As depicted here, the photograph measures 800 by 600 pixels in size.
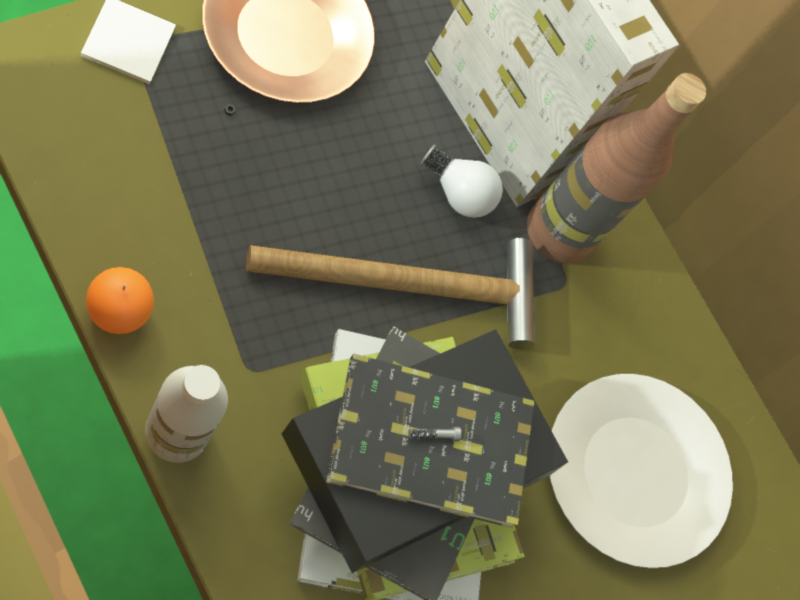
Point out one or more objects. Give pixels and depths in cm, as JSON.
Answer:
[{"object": "bottle", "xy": [611, 174], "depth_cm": 140.8}, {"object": "hammer", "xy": [420, 280], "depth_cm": 149.2}]

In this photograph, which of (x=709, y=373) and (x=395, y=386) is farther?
(x=709, y=373)

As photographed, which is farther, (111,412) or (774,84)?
(111,412)

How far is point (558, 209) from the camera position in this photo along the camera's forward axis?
1.505 m

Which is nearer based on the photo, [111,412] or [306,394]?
[306,394]

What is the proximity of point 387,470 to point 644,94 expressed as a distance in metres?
0.878

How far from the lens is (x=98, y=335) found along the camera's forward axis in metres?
1.406

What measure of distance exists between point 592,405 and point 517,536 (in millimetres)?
176

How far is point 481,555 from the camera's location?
54.61 inches

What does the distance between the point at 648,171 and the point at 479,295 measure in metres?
0.218

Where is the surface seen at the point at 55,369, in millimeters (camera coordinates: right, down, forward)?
(-516, 104, 2283)

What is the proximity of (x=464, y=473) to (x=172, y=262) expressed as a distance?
35.2 cm

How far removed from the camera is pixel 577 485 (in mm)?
1475

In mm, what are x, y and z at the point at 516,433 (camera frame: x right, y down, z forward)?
(104, 119, 1363)

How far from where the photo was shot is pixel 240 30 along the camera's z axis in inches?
61.58

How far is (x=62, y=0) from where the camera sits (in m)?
2.517

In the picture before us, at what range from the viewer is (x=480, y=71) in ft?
5.032

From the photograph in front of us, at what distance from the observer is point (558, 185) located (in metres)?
1.501
